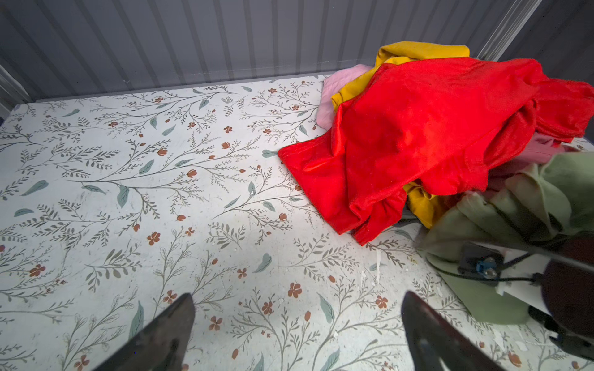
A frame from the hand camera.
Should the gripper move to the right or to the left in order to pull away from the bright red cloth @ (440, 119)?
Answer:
left
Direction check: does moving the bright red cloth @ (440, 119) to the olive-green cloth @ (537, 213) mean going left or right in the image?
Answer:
right
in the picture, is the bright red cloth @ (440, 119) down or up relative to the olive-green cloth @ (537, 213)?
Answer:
up
